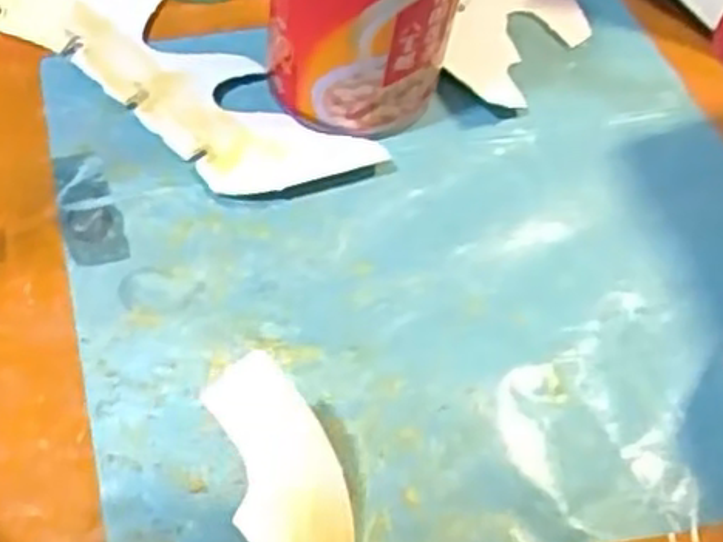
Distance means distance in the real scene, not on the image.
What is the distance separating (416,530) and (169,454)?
0.239 ft

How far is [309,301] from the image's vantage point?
0.323 meters

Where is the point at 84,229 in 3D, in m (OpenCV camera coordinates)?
(-0.094, -0.014, 0.328)

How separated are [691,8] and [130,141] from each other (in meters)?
0.232

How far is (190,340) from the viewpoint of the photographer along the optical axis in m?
0.307

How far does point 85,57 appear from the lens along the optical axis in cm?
36.8

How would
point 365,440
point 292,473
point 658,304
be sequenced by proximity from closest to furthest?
point 292,473, point 365,440, point 658,304

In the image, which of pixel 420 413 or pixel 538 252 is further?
pixel 538 252

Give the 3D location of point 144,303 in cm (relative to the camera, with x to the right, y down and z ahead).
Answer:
(-7.0, 1.1, 31.4)

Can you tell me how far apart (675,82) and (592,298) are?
11.1 cm

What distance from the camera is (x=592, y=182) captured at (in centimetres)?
36.0

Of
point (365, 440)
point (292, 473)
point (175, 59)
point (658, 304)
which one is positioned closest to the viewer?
point (292, 473)

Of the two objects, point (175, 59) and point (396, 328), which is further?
point (175, 59)

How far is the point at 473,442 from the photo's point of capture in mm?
300

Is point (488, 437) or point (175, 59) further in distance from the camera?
point (175, 59)

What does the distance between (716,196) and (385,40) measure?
12.9 centimetres

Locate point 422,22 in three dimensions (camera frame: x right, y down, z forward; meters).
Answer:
(0.020, -0.080, 0.318)

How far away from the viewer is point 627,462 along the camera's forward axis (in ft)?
0.997

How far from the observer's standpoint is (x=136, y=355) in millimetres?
303

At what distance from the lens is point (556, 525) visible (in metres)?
0.290

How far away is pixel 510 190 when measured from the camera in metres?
0.357

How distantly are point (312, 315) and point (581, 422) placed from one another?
86 millimetres

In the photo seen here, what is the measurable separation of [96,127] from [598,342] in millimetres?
187
